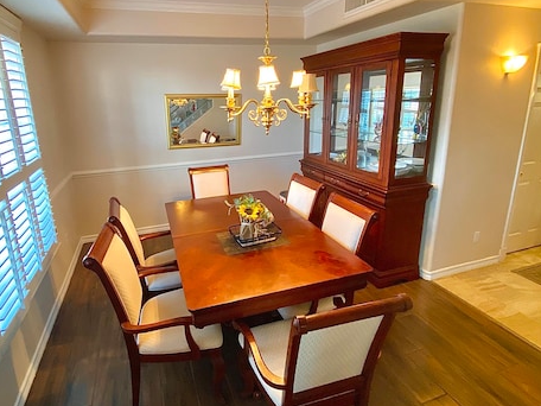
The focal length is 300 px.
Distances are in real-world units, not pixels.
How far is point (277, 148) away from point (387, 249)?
6.86ft

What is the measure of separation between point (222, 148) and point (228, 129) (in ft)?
0.89

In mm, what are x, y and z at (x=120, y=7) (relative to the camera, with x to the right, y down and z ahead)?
(-1518, -1970, 2668)

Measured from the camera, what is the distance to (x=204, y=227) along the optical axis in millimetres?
2262

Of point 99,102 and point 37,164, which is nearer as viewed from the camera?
point 37,164

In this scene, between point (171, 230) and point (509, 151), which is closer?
point (171, 230)

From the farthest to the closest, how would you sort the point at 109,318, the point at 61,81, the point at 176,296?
the point at 61,81, the point at 109,318, the point at 176,296

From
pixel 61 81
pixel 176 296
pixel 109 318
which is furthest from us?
pixel 61 81

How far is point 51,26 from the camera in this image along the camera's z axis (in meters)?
2.29

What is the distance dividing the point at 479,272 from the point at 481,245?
266 millimetres

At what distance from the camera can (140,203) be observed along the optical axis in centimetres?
378

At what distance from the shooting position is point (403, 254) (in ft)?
10.0

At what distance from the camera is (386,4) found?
2.43 meters

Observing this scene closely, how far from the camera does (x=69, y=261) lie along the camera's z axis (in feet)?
9.70

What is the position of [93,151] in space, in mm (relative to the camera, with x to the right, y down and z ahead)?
(-2176, -633, 3356)

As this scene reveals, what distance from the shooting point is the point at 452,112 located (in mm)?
2685

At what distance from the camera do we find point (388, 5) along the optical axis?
242cm

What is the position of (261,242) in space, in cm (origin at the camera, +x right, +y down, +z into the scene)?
(-8, 25, 203)

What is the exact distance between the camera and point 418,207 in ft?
9.77

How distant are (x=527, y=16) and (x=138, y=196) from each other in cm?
434

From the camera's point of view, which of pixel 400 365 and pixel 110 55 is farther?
pixel 110 55

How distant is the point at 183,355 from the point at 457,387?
1.65 meters

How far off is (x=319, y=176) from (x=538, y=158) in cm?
220
